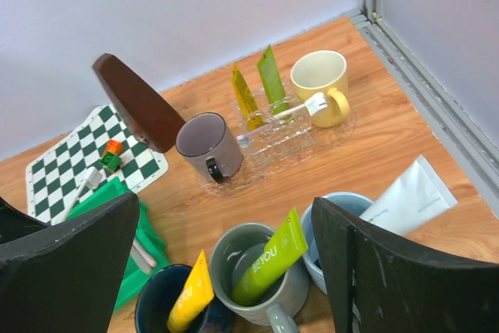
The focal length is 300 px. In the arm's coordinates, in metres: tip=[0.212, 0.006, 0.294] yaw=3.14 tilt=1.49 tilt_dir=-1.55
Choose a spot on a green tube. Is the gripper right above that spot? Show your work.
Green tube: at (286, 246)
Where the gripper would land: (299, 288)
Error right in the picture ≈ 0.002 m
Error up in the picture ≈ 0.025 m
Picture right, in the arm's axes = (cos(yaw), sin(yaw)) = (cos(3.14), sin(3.14)) = (-1.000, 0.002)
Picture up, in the arm's axes = (-sin(yaw), cos(yaw)) = (-0.002, -1.000)
Move = error right × picture right + error up × picture up = 0.002 × (-1.000, 0.002) + 0.025 × (-0.002, -1.000) = (-0.002, -0.025) m
New position = tip + move = (0.212, 0.006) + (-0.002, -0.025) = (0.210, -0.019) m
Length of the move = √((-0.002)² + (-0.025)²) = 0.025 m
Lined up (within 0.02 m)? 0.025 ≥ 0.02, so no
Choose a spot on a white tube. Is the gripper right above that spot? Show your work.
White tube: at (416, 199)
Where the gripper would land: (299, 288)
Error right in the picture ≈ 0.115 m
Error up in the picture ≈ 0.042 m
Picture right, in the arm's axes = (cos(yaw), sin(yaw)) = (cos(3.14), sin(3.14)) = (-1.000, 0.002)
Picture up, in the arm's axes = (-sin(yaw), cos(yaw)) = (-0.002, -1.000)
Move = error right × picture right + error up × picture up = 0.115 × (-1.000, 0.002) + 0.042 × (-0.002, -1.000) = (-0.115, -0.042) m
New position = tip + move = (0.212, 0.006) + (-0.115, -0.042) = (0.097, -0.036) m
Length of the move = √((-0.115)² + (-0.042)²) = 0.122 m
Lined up (within 0.02 m)? 0.122 ≥ 0.02, so no
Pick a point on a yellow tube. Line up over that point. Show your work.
Yellow tube: at (196, 296)
Where the gripper would land: (299, 288)
Error right in the picture ≈ -0.090 m
Error up in the picture ≈ -0.012 m
Picture right, in the arm's axes = (cos(yaw), sin(yaw)) = (cos(3.14), sin(3.14)) = (-1.000, 0.002)
Picture up, in the arm's axes = (-sin(yaw), cos(yaw)) = (-0.002, -1.000)
Move = error right × picture right + error up × picture up = -0.090 × (-1.000, 0.002) + (-0.012) × (-0.002, -1.000) = (0.090, 0.012) m
New position = tip + move = (0.212, 0.006) + (0.090, 0.012) = (0.302, 0.018) m
Length of the move = √(0.090² + 0.012²) = 0.091 m
Lined up already (within 0.02 m)? 0.091 ≥ 0.02, so no
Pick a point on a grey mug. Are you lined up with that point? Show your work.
Grey mug: at (241, 243)
Where the gripper would land: (299, 288)
Error right in the picture ≈ -0.062 m
Error up in the picture ≈ 0.055 m
Picture right, in the arm's axes = (cos(yaw), sin(yaw)) = (cos(3.14), sin(3.14)) = (-1.000, 0.002)
Picture up, in the arm's axes = (-sin(yaw), cos(yaw)) = (-0.002, -1.000)
Move = error right × picture right + error up × picture up = -0.062 × (-1.000, 0.002) + 0.055 × (-0.002, -1.000) = (0.062, -0.055) m
New position = tip + move = (0.212, 0.006) + (0.062, -0.055) = (0.274, -0.049) m
Length of the move = √(0.062² + (-0.055)²) = 0.083 m
Lined up (within 0.02 m)? 0.083 ≥ 0.02, so no
